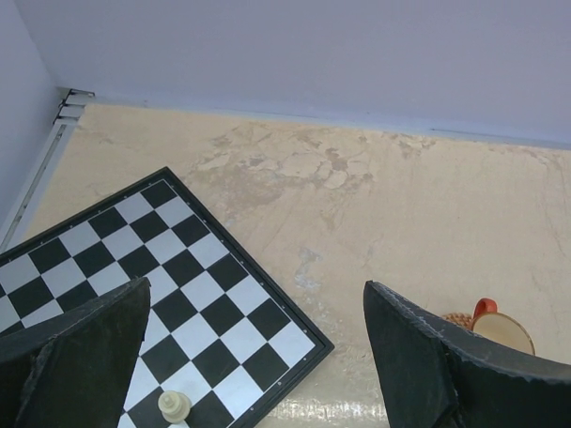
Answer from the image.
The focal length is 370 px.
[request] I need the approach-axis distance from the fingertips to the chessboard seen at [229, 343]. Tell me briefly.
[reply] About 8 centimetres, forward only.
[request] Sideways move to line up with the chessboard, please. Tell me briefly.
[reply] Probably 4 centimetres left.
